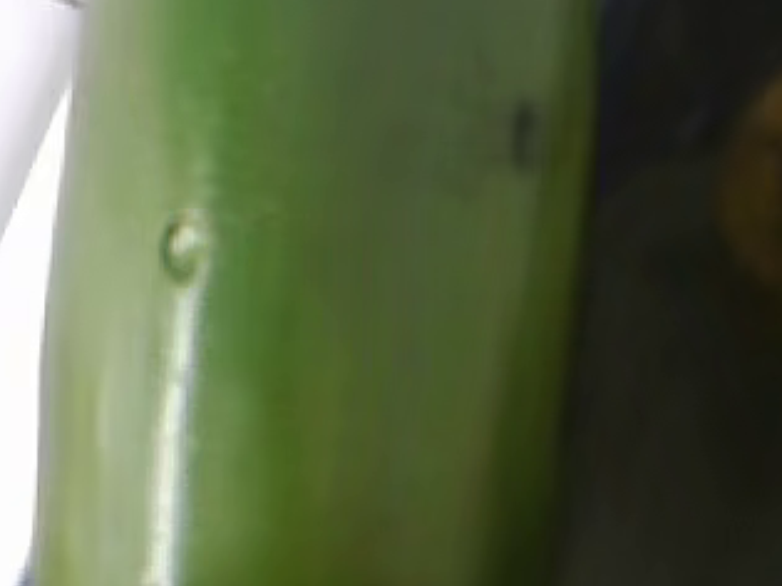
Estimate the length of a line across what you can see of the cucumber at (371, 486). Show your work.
Physical size ≈ 4.1 cm
Endpoints: (41, 457), (553, 503)
Size in the image = √((553 - 41)² + (503 - 457)²) = 514 px
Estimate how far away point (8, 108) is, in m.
0.650
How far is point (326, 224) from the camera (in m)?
0.085
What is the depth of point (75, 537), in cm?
9.4
